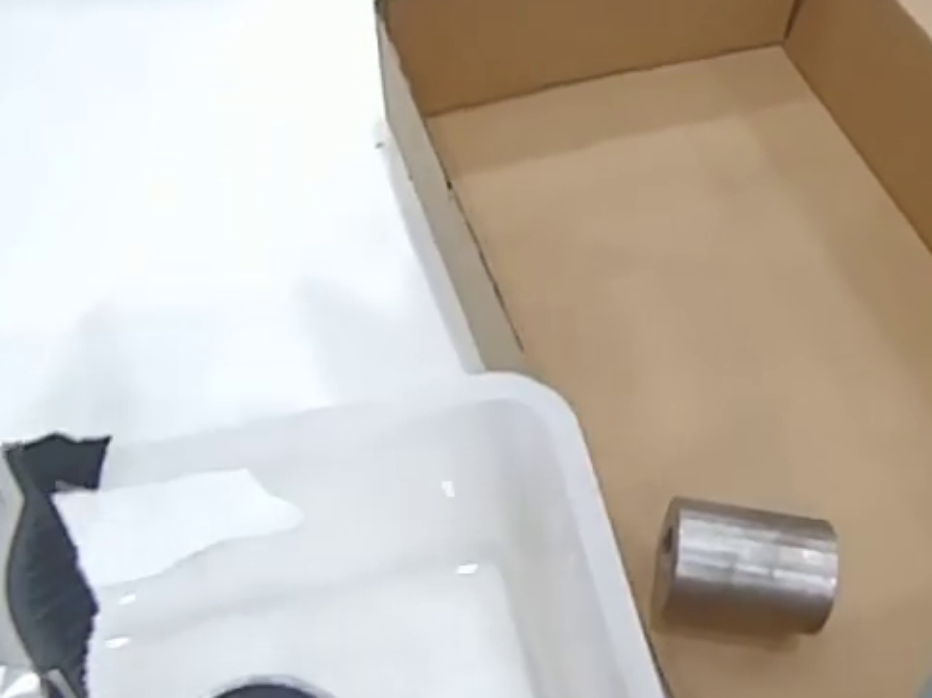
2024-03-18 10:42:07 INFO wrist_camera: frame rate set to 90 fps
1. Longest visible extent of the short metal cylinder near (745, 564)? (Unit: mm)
56
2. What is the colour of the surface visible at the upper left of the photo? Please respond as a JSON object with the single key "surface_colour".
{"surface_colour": "white"}
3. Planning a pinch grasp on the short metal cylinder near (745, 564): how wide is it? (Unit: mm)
40
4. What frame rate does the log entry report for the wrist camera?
90 fps
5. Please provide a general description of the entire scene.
A shallow brown cardboard box holds a short metal cylinder lying on its side. Beside it is a white plastic bin with a partly visible dark, rounded item at the bottom edge of the view. Part of a dark gripper appears at the left, and the surrounding surface is white.
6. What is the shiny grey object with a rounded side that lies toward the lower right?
It is a short metal cylinder lying on its side.
